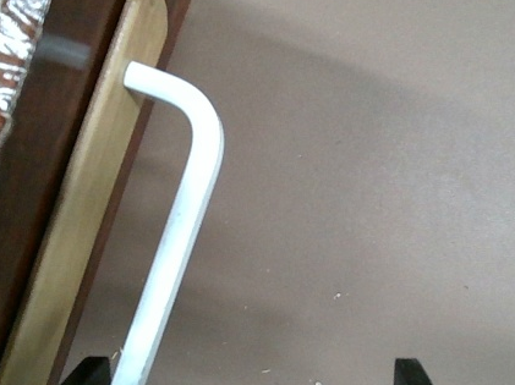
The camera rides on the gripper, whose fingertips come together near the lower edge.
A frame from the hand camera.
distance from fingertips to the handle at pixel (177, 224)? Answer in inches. It measures 2.8 inches.
